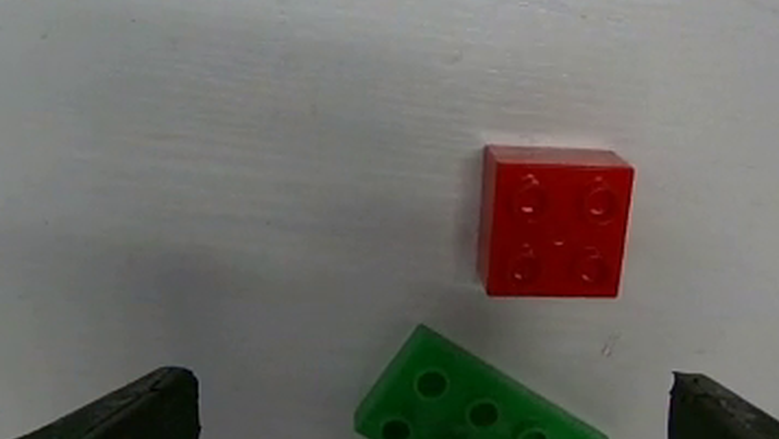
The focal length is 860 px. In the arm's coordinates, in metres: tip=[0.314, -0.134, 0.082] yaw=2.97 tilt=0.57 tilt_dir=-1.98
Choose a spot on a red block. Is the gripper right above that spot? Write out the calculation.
Red block: at (555, 204)
Where the gripper would land: (399, 273)
Offset right in the image ≈ 0.034 m
Offset up in the image ≈ 0.021 m
Image right, in the arm's axes = (cos(yaw), sin(yaw)) = (cos(2.97), sin(2.97)) = (-0.985, 0.171)
Image up, in the arm's axes = (-sin(yaw), cos(yaw)) = (-0.171, -0.985)
Move = offset right × image right + offset up × image up = 0.034 × (-0.985, 0.171) + 0.021 × (-0.171, -0.985) = (-0.037, -0.015) m
Target = tip + move = (0.314, -0.134) + (-0.037, -0.015) = (0.277, -0.149) m
Length of the move = √((-0.037)² + (-0.015)²) = 0.040 m
Lined up (within 0.02 m)? 0.040 ≥ 0.02, so no
